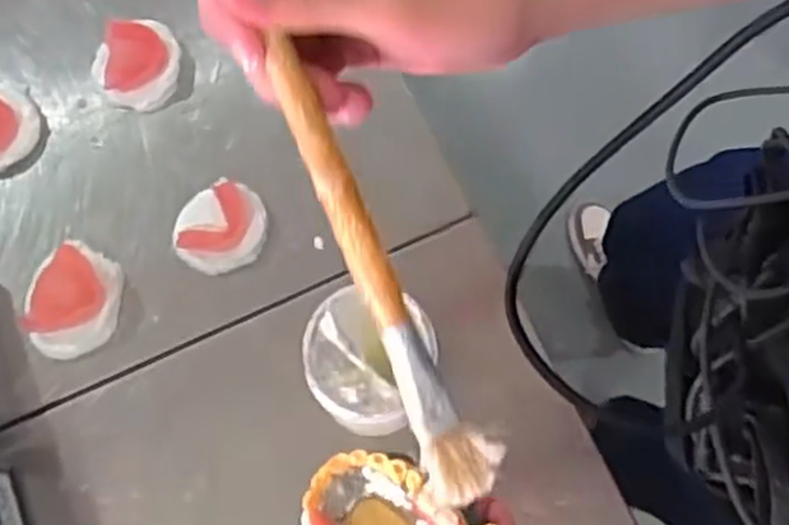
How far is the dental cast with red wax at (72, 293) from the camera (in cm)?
64.6
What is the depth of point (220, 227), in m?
0.659
